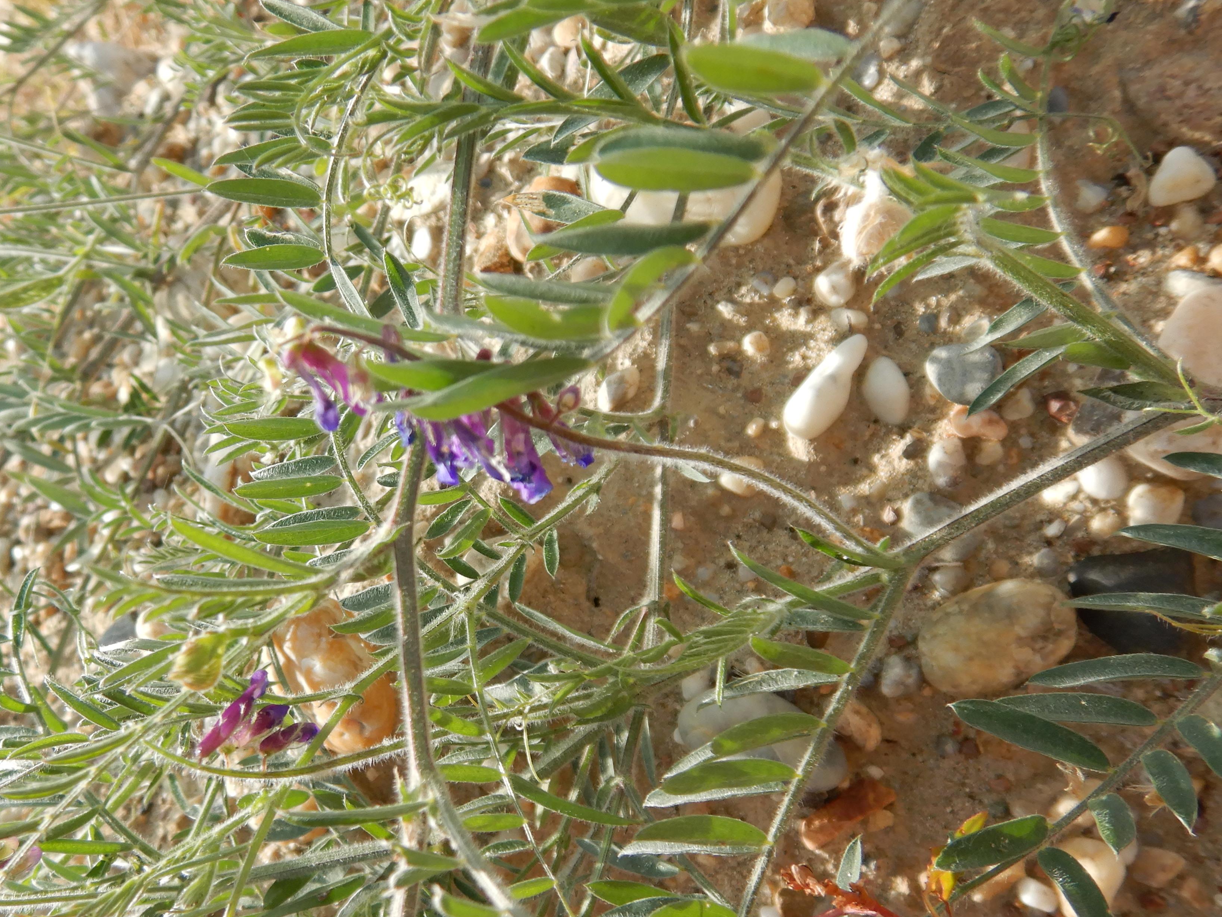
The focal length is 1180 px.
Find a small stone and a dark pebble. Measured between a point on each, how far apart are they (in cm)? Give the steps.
Small stone: at (994, 638), depth ≈ 20.5 cm
Dark pebble: at (1134, 581), depth ≈ 20.1 cm
Offset across the image ≈ 2.4 cm
Depth offset = 20.5 − 20.1 = 0.4 cm
Distance = √(offset across the image² + depth offset²) = √(2.4² + 0.4²) = 2.4 cm
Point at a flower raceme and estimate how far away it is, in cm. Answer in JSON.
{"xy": [450, 432], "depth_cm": 15.1}
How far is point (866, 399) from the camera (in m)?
0.232
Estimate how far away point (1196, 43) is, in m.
0.209
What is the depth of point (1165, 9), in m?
0.212
